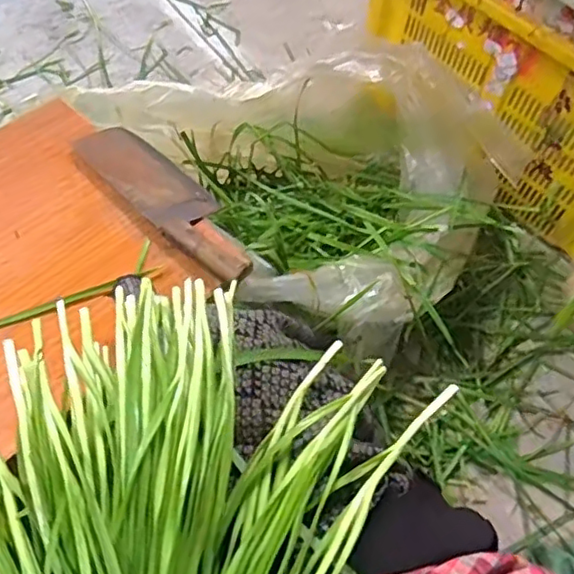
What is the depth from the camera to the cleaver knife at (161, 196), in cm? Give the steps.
Opposite edges: (85, 135), (249, 272)
Real span parallel to the image plane ≈ 24.7 cm
Span in pixels = √((249 - 85)² + (272 - 135)²) = 214 px
Focal length ≈ 600 px
Distance from the camera = focal length · real span / span in pixels = 600 · 24.7 / 214 = 69.3 cm
